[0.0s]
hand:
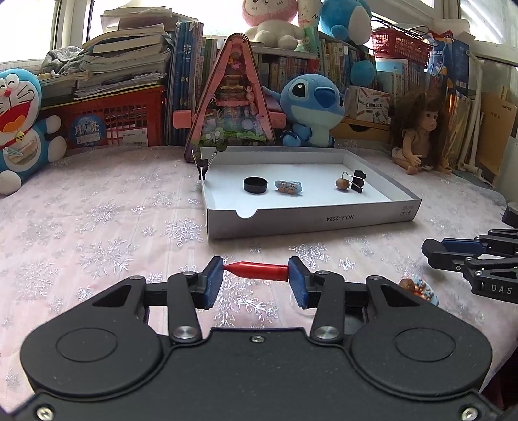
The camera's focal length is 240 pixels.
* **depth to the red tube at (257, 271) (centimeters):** 14.4
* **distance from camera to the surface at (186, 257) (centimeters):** 21.4
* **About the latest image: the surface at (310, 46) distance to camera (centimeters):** 53.2
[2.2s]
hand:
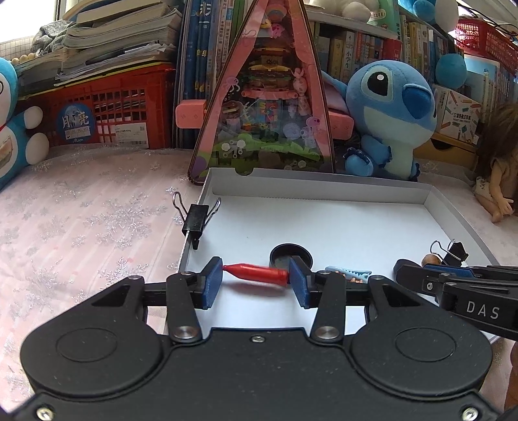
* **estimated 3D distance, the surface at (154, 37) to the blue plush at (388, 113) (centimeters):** 32.3
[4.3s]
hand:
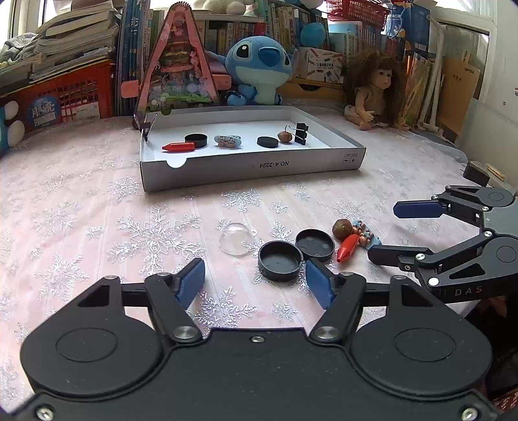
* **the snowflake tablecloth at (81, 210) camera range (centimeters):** 20.0
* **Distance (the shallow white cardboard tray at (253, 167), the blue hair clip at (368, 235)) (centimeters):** 14.2
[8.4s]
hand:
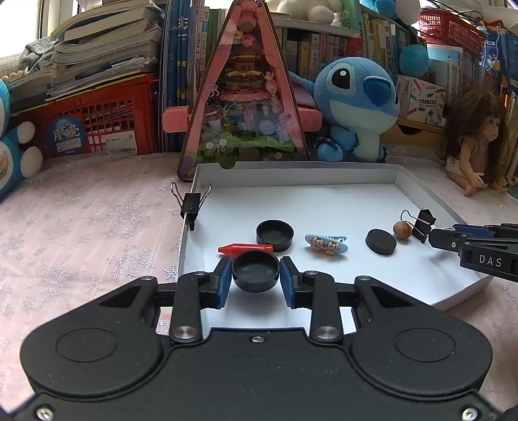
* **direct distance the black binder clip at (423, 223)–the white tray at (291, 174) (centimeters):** 17.5
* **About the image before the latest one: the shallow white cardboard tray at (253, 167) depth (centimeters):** 26.7
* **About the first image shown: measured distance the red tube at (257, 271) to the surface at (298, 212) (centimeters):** 11.4
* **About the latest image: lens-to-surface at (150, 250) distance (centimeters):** 20.1
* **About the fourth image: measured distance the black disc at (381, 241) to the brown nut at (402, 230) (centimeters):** 3.4
